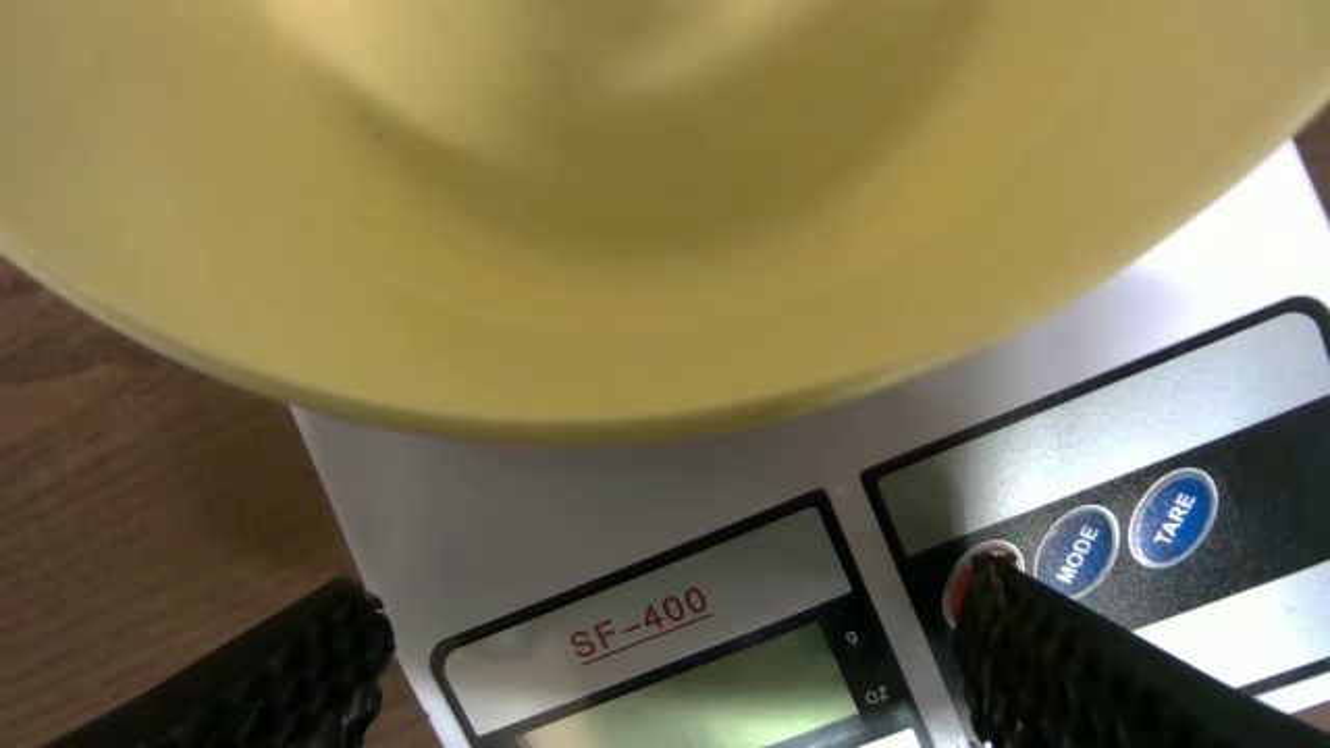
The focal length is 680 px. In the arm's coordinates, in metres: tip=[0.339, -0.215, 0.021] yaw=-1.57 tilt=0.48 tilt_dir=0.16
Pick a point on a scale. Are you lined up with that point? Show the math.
Scale: at (686, 593)
Going straight down, the gripper lands at: (669, 600)
Error right in the picture ≈ 0.003 m
Error up in the picture ≈ 0.002 m
Picture right, in the arm's axes = (cos(yaw), sin(yaw)) = (cos(-1.57), sin(-1.57)) = (0.001, -1.000)
Picture up, in the arm's axes = (-sin(yaw), cos(yaw)) = (1.000, 0.001)
Move = error right × picture right + error up × picture up = 0.003 × (0.001, -1.000) + 0.002 × (1.000, 0.001) = (0.002, -0.003) m
New position = tip + move = (0.339, -0.215) + (0.002, -0.003) = (0.341, -0.218) m
Distance to move = √(0.002² + (-0.003)²) = 0.004 m
Lined up (within 0.02 m)? 0.004 < 0.02, so yes
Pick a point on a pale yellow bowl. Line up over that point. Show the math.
Pale yellow bowl: at (264, 215)
Going straight down, the gripper lands at: (669, 600)
Error right in the picture ≈ -0.031 m
Error up in the picture ≈ 0.047 m
Picture right, in the arm's axes = (cos(yaw), sin(yaw)) = (cos(-1.57), sin(-1.57)) = (0.001, -1.000)
Picture up, in the arm's axes = (-sin(yaw), cos(yaw)) = (1.000, 0.001)
Move = error right × picture right + error up × picture up = -0.031 × (0.001, -1.000) + 0.047 × (1.000, 0.001) = (0.047, 0.031) m
New position = tip + move = (0.339, -0.215) + (0.047, 0.031) = (0.386, -0.184) m
Distance to move = √(0.047² + 0.031²) = 0.056 m
Lined up before the move (within 0.02 m)? 0.056 ≥ 0.02, so no
